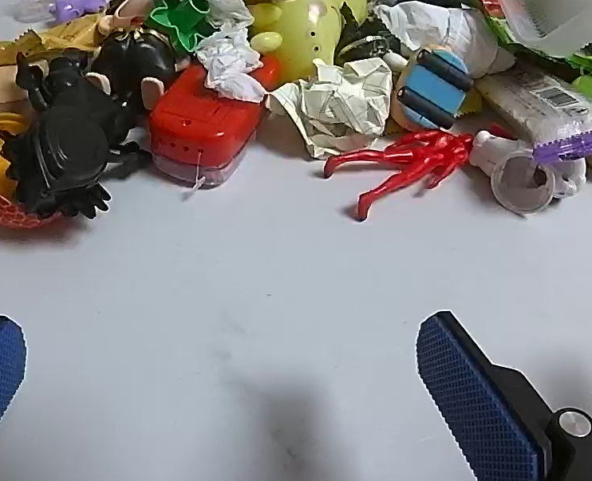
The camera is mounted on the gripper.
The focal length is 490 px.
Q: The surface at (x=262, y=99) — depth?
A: Roughly 197 millimetres from the viewpoint.
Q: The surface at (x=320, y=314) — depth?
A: Roughly 173 millimetres from the viewpoint.
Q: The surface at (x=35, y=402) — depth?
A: Roughly 136 millimetres from the viewpoint.
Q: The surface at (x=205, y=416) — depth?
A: Roughly 144 millimetres from the viewpoint.
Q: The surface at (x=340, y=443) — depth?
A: Roughly 144 millimetres from the viewpoint.
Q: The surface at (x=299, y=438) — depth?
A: Roughly 143 millimetres from the viewpoint.
